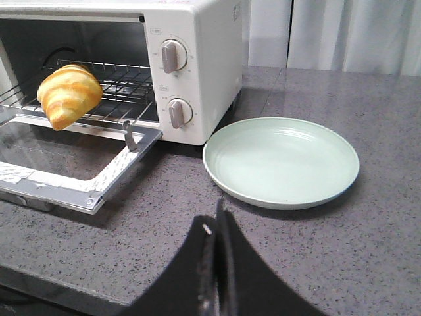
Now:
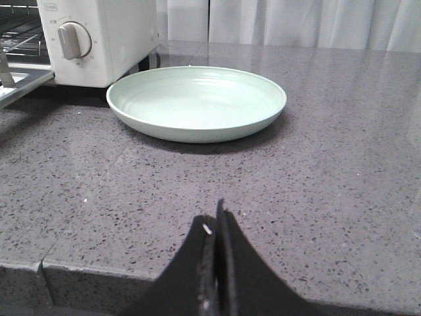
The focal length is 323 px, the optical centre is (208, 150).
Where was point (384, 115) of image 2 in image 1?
out of view
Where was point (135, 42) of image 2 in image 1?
[224, 98]
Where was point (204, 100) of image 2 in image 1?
[282, 153]
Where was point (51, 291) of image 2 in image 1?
out of view
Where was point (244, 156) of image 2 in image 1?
[316, 224]
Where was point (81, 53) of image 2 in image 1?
[185, 121]
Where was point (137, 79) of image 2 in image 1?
[225, 133]
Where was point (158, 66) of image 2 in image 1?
[238, 104]
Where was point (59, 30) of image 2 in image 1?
[170, 108]
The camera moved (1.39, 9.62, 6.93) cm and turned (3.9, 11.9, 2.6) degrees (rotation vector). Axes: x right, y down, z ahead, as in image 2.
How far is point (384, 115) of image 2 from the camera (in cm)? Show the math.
Same point in image 1: out of view, so can't triangulate
Depth by eye: about 38.5 cm
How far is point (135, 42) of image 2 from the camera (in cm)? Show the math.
Same point in image 1: (224, 98)
Lens distortion: small
Without the rotation = (224, 98) rotated by (-3.9, -11.9, -2.6) degrees = (155, 121)
Shift in y = 121 - 42 = 79 px
Pixels from centre = 121 - 150 = -29 px
Depth = (focal length * move down - pixels from centre * move ahead) / shift = (323 * 9.62 - (-29) * 6.93) / 79 = (3107.26 - (-200.97)) / 79 = 3308.23 / 79 = 41.9 cm
